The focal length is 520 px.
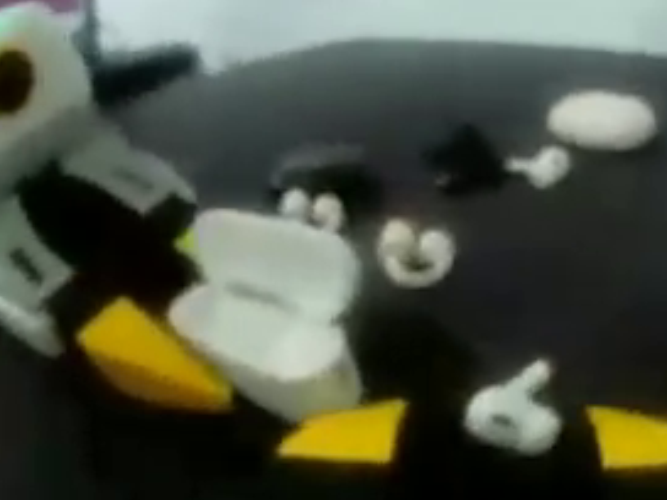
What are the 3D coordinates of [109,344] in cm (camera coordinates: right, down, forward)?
(-6.6, 2.8, 14.0)

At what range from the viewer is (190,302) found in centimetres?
15.1

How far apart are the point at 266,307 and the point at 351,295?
28mm

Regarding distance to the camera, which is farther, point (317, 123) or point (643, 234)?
point (317, 123)

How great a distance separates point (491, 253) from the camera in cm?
19.5

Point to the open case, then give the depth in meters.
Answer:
(273, 302), 0.139 meters

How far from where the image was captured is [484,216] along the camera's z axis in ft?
0.729

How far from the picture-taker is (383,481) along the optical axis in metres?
0.080

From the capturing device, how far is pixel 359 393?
135 millimetres

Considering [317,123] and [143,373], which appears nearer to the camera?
[143,373]

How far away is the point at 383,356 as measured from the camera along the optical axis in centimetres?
15.9

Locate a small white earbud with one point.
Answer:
[511,412]

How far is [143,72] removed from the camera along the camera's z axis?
132.7 cm

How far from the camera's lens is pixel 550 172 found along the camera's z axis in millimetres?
234

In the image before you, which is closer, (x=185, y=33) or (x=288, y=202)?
(x=288, y=202)

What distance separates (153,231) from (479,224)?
133 millimetres

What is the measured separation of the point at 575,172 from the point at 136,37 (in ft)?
6.399

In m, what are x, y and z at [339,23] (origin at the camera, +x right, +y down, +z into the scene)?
(-0.005, -0.416, 0.909)

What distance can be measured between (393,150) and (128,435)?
0.765 feet
